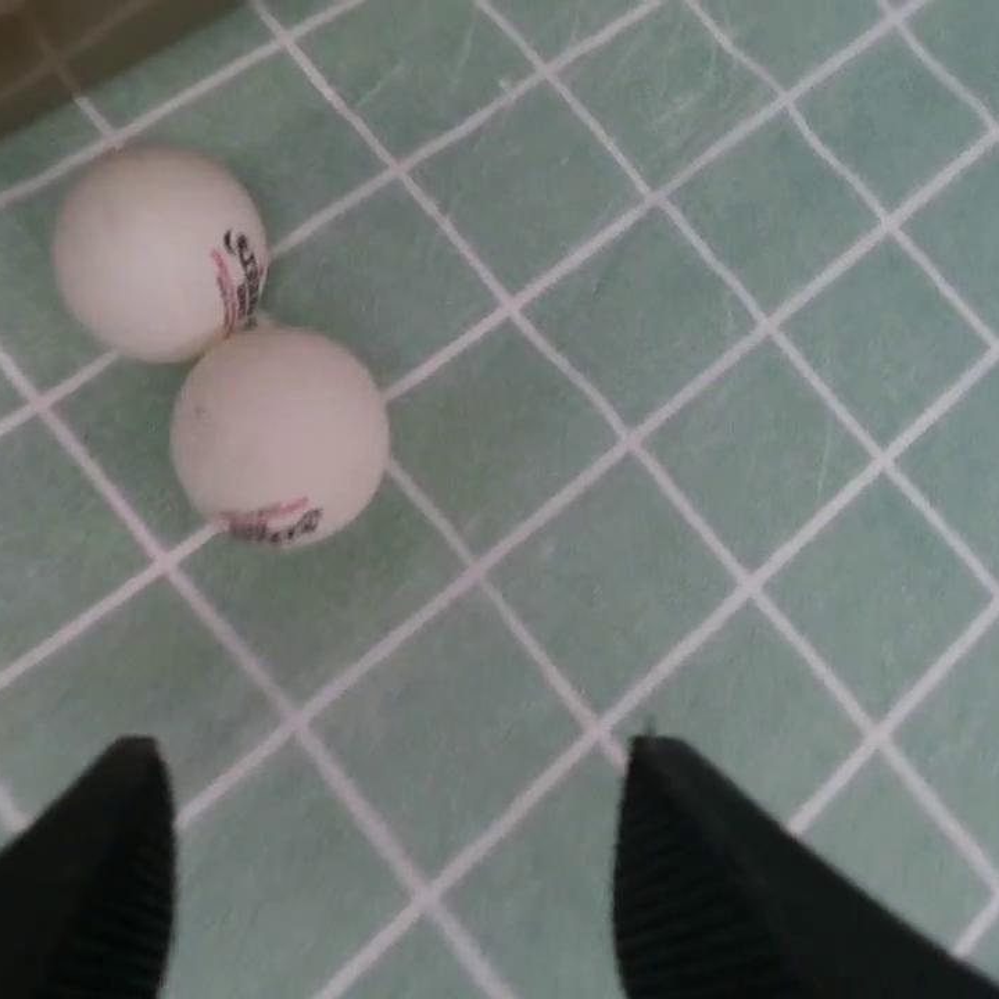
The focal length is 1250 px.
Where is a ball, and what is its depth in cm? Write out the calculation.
Pixel: (163, 254)
Opposite edges: (57, 226), (262, 284)
Size in the image = √((262 - 57)² + (284 - 226)²) = 213 px
Physical size ≈ 4.0 cm
Depth = focal length · physical size / size in the image = 1250 · 4.0 / 213 = 23.5 cm
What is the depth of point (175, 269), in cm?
22.3
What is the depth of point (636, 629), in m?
0.256
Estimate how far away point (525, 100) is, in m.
0.295
